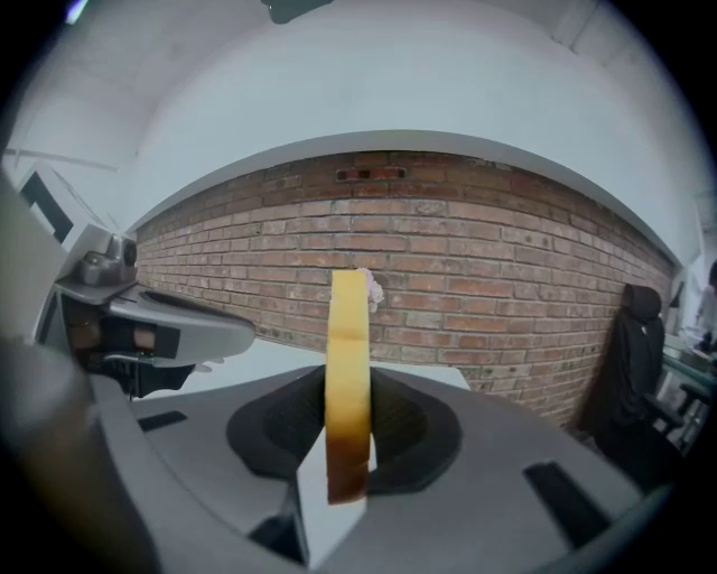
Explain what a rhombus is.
A rhombus is a four-sided flat shape whose sides are all the same length.
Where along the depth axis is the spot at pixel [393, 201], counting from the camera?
Approximately 0.475 metres.
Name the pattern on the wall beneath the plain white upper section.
Rows of bricks
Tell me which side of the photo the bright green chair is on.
The chair is black, on the right
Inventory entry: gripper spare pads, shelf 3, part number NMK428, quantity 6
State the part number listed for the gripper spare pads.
NMK428
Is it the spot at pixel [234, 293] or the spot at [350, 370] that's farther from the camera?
That would be the spot at pixel [234, 293].
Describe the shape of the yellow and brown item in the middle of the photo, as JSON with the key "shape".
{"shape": "long, narrow upright strip"}
